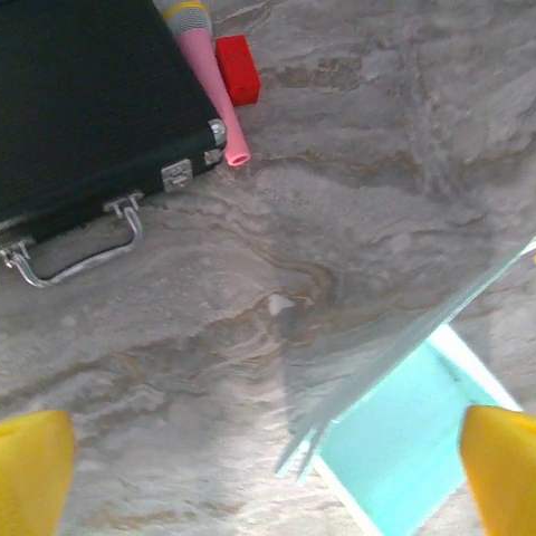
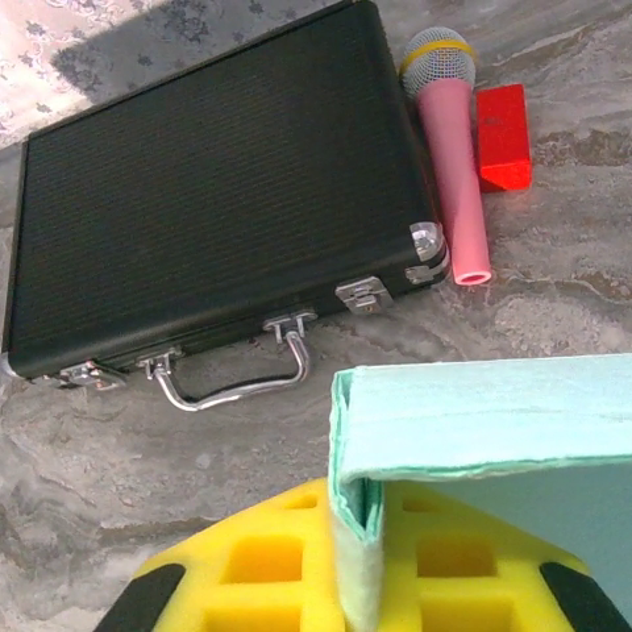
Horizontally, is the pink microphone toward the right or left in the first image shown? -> left
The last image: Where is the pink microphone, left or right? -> right
